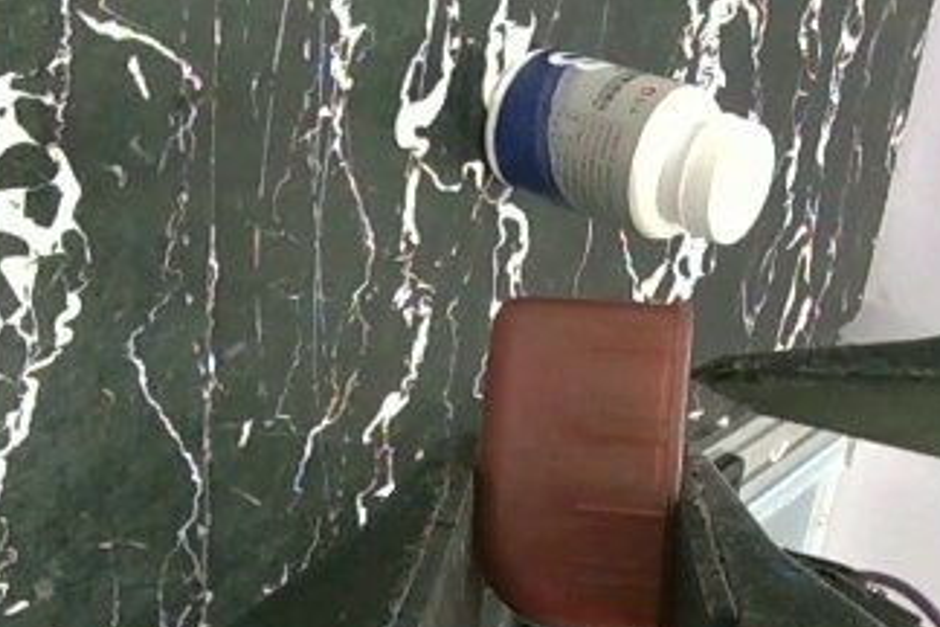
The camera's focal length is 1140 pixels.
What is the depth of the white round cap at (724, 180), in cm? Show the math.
Real size ≈ 3.8 cm
Opposite edges: (704, 235), (747, 121)
Apparent size = √((747 - 704)² + (235 - 121)²) = 122 px
Distance from the camera = focal length × real size / apparent size = 1140 × 3.8 / 122 = 35.5 cm
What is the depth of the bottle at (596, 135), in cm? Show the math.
Real size ≈ 9.7 cm
Opposite edges: (489, 100), (767, 193)
Apparent size = √((767 - 489)² + (193 - 100)²) = 293 px
Distance from the camera = focal length × real size / apparent size = 1140 × 9.7 / 293 = 37.7 cm
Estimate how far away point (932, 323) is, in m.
0.764
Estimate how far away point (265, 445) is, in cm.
35.1
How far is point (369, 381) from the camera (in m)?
0.380
